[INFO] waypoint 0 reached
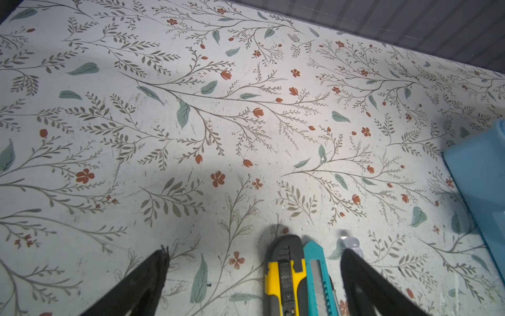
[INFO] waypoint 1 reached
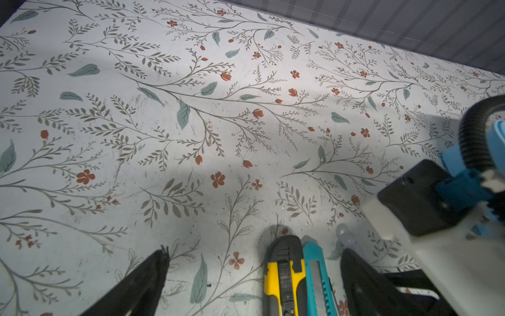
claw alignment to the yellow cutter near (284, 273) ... Right by 3 cm / down by 7 cm.
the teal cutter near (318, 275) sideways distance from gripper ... Right by 7 cm.
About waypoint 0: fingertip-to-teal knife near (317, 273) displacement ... Right by 7 cm / down by 9 cm / forward by 5 cm.
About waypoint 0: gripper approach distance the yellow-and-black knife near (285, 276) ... 4 cm.
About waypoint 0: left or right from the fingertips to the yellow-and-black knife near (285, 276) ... Right.
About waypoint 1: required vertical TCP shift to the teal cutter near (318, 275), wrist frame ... Down by 9 cm.
